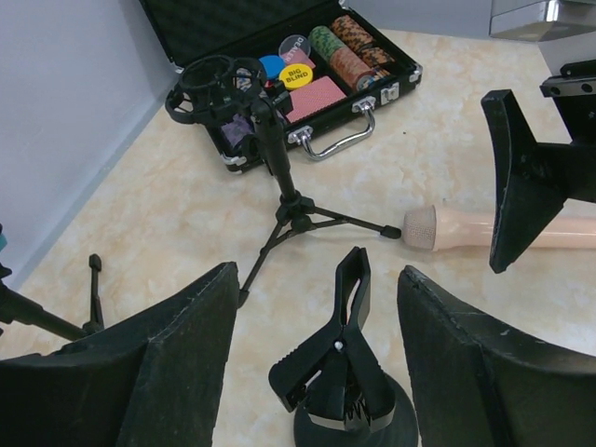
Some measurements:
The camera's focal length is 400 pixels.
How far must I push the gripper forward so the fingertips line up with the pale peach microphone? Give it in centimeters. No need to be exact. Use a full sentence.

Along where the gripper points, the separation between its tips and the pale peach microphone is 18 cm.

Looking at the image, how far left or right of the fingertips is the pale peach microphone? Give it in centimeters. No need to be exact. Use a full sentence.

Lining my fingers up with the pale peach microphone takes a sideways move of 13 cm right.

